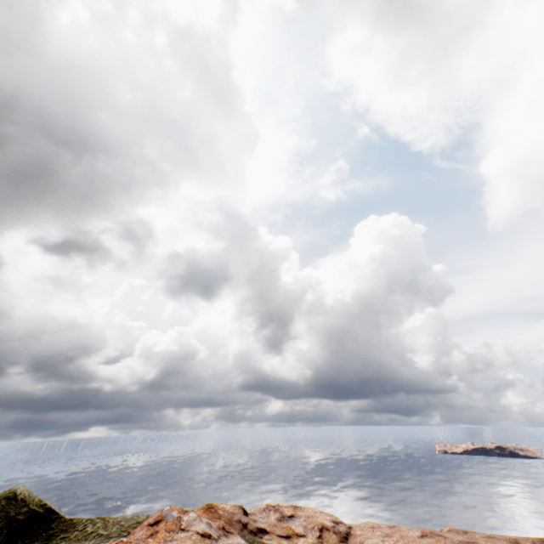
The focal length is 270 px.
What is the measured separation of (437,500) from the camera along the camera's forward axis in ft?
260

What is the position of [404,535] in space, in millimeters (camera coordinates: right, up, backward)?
(15550, -30950, -32000)

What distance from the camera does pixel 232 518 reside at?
27.9m

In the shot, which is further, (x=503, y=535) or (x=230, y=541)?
(x=503, y=535)

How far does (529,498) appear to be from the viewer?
261ft

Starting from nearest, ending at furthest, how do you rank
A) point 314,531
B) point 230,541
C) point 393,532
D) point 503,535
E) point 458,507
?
point 230,541
point 314,531
point 393,532
point 503,535
point 458,507

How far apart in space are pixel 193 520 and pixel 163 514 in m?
3.33

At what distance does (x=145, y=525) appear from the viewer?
76.7 ft

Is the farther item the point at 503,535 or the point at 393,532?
the point at 503,535

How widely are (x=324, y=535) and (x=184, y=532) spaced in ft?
67.4

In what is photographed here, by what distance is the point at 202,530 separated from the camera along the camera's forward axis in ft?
71.5

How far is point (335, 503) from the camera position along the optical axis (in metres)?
77.4

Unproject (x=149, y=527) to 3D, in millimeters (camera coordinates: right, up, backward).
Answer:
(-10478, -21789, -23203)

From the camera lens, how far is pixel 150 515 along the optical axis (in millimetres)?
26500

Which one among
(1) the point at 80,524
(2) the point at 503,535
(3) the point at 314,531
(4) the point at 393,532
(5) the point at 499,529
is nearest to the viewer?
(1) the point at 80,524

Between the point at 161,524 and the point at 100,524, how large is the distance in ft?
24.2

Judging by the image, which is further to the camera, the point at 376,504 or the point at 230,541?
the point at 376,504

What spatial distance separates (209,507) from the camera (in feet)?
91.2

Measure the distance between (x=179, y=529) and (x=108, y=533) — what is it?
27.7 ft

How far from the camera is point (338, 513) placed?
231 feet

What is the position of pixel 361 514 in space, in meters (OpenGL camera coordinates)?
(22.98, -62.17, -69.69)

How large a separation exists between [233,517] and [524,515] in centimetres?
8568

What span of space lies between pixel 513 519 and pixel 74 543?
93749mm
